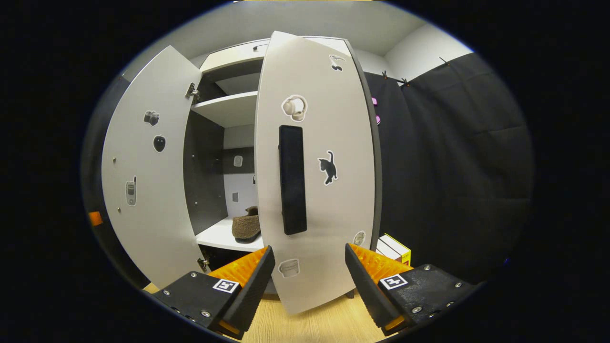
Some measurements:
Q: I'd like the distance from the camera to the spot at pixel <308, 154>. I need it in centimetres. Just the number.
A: 27.6
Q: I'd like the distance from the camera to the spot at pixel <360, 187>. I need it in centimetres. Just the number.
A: 31.4
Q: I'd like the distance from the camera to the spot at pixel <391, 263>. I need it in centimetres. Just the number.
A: 8.9
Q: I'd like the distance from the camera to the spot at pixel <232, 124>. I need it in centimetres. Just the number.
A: 61.7
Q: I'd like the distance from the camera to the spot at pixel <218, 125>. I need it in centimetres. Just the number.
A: 58.6
